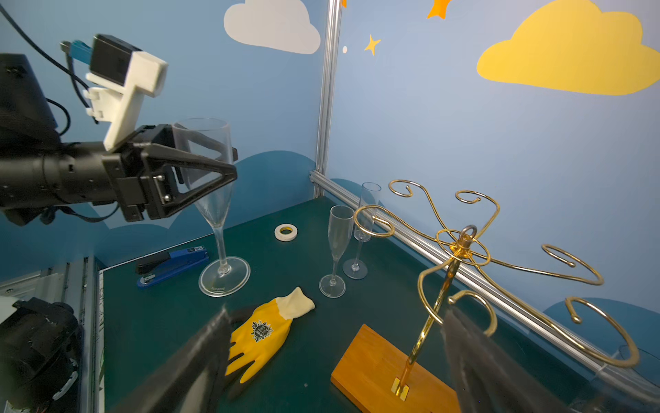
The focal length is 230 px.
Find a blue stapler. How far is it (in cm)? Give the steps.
Pixel: (161, 265)
Edge pixels: (166, 251), (175, 275)
Apparent size = sqrt((175 - 166)**2 + (275 - 251)**2) = 26 px
Real size ~ 6.2 cm
Distance from the camera = focal length * real size / apparent size = 230 * 6.2 / 26 = 54.8 cm
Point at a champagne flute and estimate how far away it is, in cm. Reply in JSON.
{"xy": [340, 225], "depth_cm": 49.8}
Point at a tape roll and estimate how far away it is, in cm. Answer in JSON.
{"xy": [285, 237], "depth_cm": 75.5}
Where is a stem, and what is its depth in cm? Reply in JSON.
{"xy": [223, 268], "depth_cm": 58.2}
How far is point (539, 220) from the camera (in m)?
0.487
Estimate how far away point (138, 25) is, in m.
0.500
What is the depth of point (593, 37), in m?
0.384
